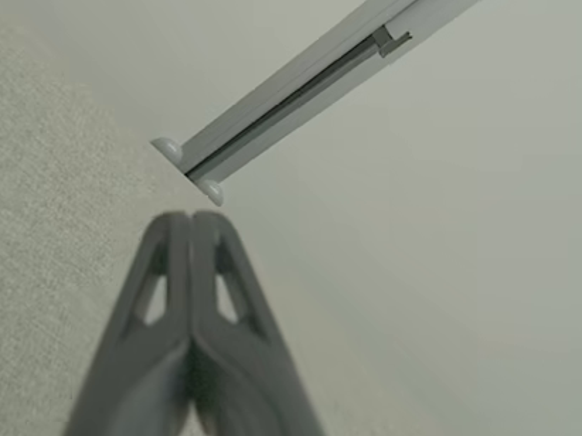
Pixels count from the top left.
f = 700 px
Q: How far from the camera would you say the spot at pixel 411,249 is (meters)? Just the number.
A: 0.846
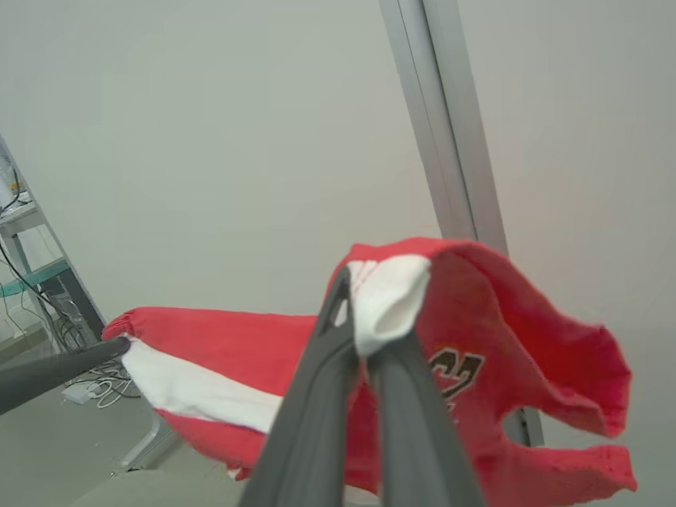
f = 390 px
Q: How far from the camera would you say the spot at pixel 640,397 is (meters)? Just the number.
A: 0.395
